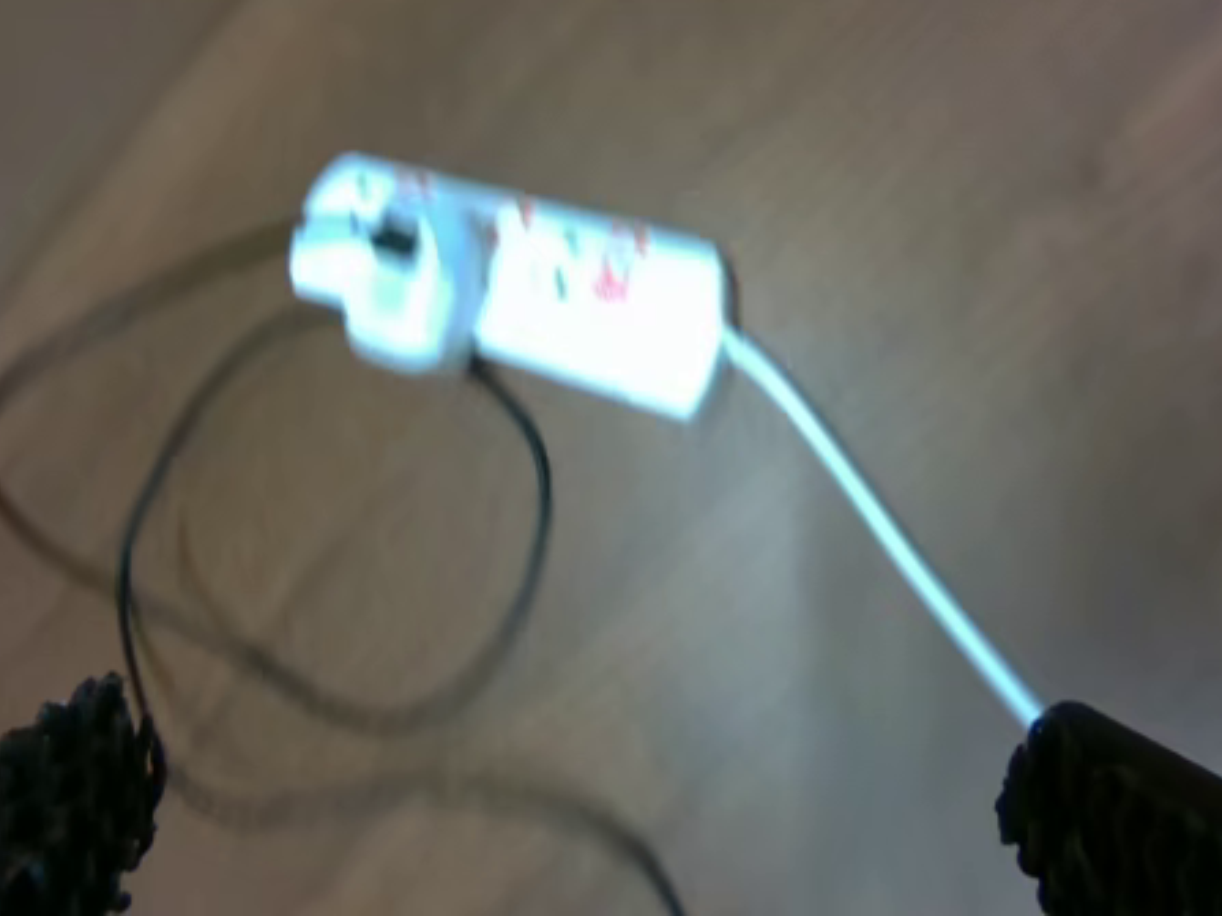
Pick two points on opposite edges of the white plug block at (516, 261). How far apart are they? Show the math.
Real size ≈ 7.1 cm
Endpoints: (493, 358), (531, 199)
Apparent size = sqrt((531 - 493)^2 + (358 - 199)^2) = 163 px
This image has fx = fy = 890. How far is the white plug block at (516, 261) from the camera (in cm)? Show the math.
Depth = focal length * real size / apparent size = 890 * 7.1 / 163 = 38.8 cm
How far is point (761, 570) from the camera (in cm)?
36.0
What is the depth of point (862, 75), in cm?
36.1
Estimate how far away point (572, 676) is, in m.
0.38
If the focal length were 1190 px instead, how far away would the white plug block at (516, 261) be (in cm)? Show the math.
Depth = focal length * real size / apparent size = 1190 * 7.1 / 163 = 51.8 cm
